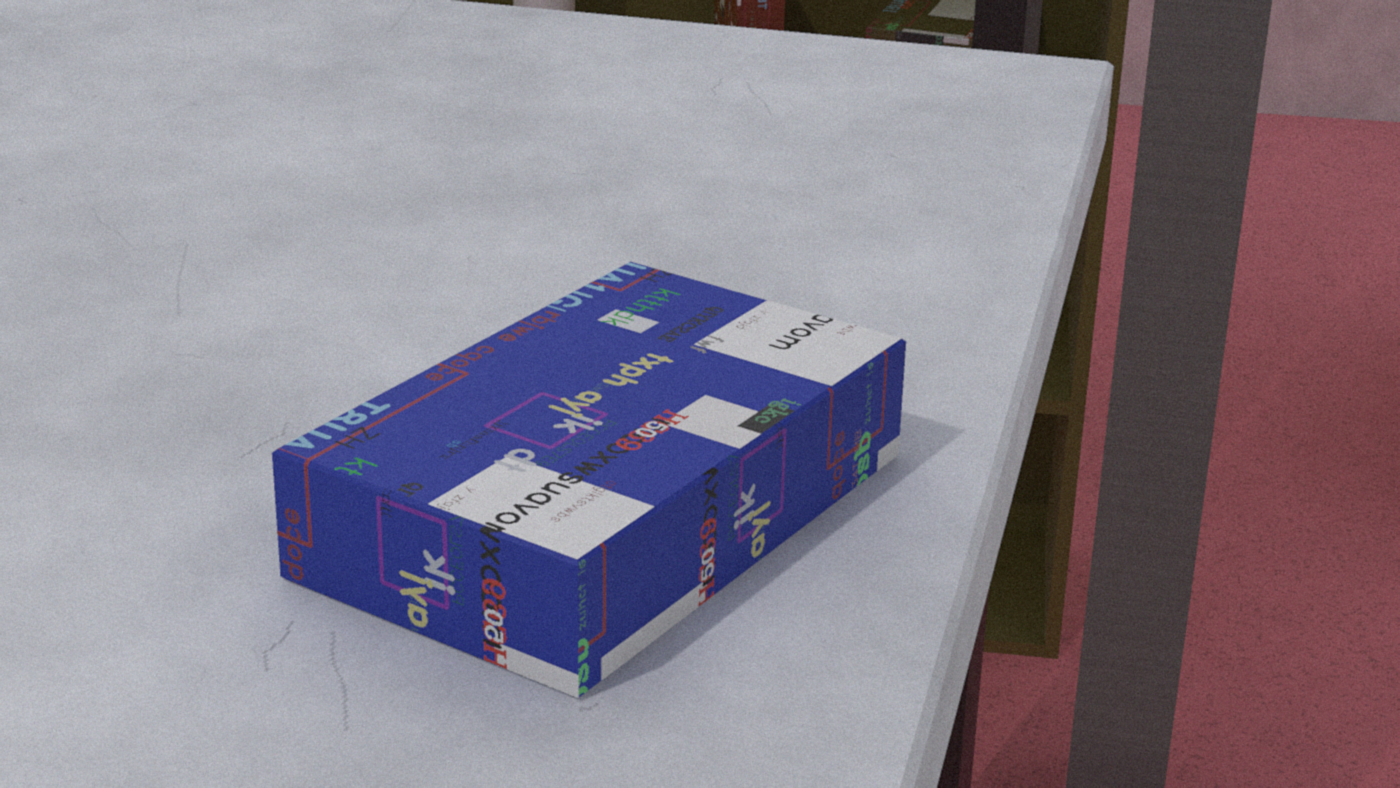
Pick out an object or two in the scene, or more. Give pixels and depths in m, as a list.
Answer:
- box (588, 470): 0.413 m

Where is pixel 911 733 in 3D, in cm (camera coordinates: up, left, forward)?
(-5.9, -3.7, 38.9)

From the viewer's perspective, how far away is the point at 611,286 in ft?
1.609

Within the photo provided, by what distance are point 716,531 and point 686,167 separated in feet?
0.780

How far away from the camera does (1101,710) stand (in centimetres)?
144.8

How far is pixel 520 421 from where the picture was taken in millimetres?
430

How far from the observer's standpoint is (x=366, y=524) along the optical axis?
0.410 m

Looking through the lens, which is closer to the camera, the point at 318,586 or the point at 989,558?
the point at 318,586

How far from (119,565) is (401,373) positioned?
0.325 ft

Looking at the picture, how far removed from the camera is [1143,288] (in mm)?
1319

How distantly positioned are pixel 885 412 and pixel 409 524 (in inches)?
4.52

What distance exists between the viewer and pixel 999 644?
80.89 inches

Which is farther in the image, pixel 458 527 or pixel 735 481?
pixel 735 481

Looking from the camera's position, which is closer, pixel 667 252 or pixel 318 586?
pixel 318 586

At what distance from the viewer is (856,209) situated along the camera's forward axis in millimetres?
614

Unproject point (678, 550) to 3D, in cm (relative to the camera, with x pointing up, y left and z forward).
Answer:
(-2.9, 0.4, 41.1)

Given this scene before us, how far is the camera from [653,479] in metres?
0.410

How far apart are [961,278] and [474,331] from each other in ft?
0.416
